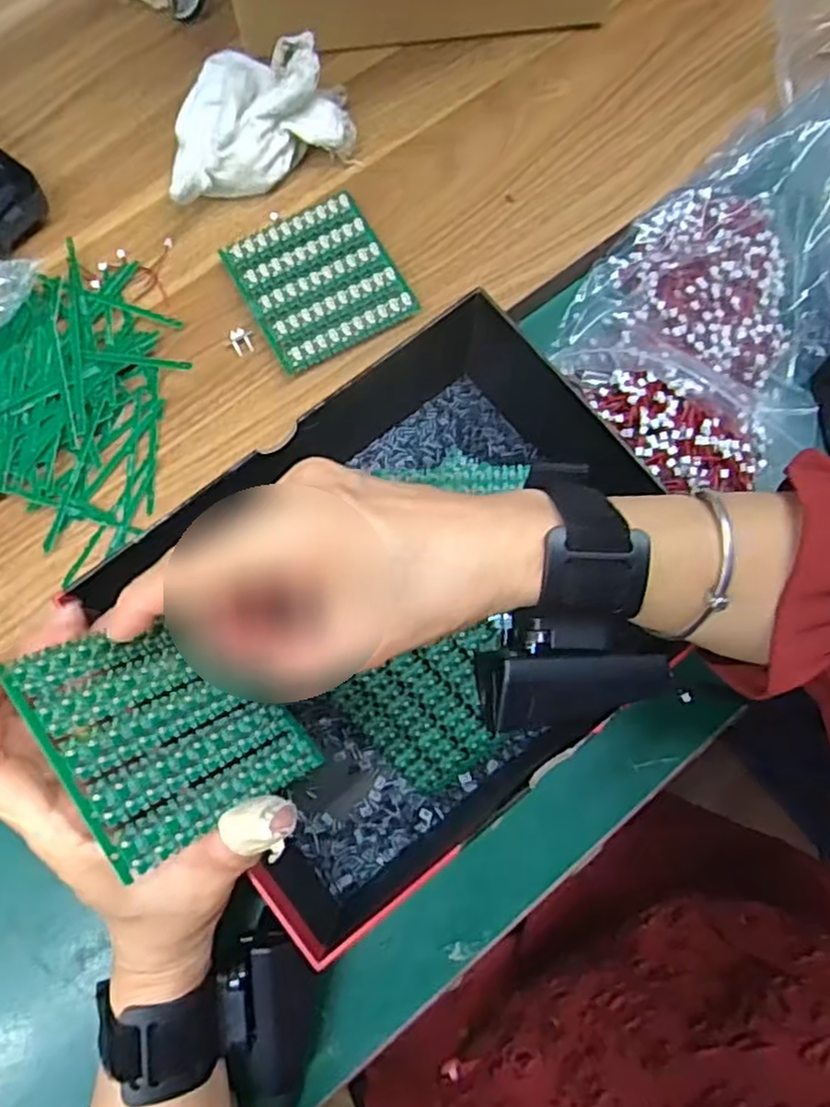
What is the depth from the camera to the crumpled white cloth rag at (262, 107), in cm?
40.2
